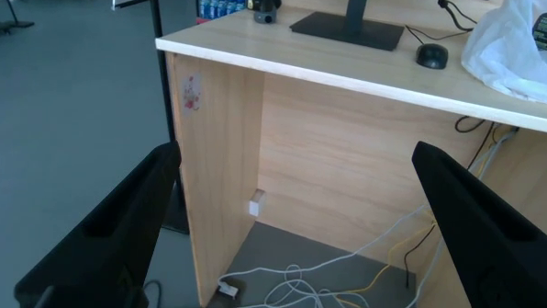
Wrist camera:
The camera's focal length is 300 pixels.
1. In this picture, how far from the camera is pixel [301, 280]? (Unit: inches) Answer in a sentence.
In this image, the depth of pixel [301, 280] is roughly 46.7 in.
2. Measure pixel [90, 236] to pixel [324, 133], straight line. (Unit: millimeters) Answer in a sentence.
As the crow flies, pixel [90, 236] to pixel [324, 133] is 987 mm.
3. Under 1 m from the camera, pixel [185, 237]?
nope
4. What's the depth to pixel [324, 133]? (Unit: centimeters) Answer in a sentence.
In camera coordinates, pixel [324, 133] has a depth of 103.5 cm.
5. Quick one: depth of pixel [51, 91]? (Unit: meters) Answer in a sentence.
Seen from the camera, pixel [51, 91] lies at a depth of 2.453 m.
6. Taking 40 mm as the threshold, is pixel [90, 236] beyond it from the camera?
yep
